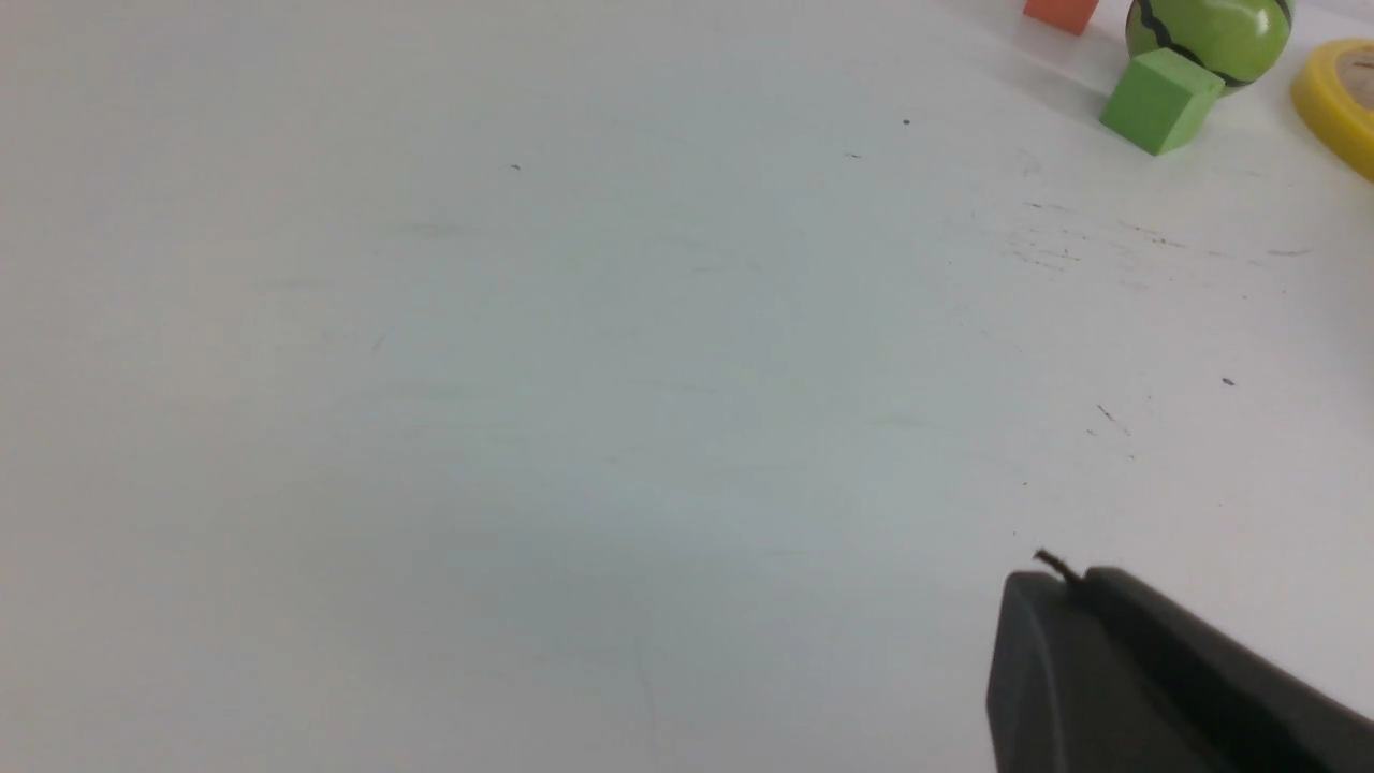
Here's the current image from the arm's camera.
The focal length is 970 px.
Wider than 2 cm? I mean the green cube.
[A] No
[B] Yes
[B] Yes

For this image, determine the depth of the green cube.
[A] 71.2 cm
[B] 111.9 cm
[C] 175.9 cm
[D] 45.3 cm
[D] 45.3 cm

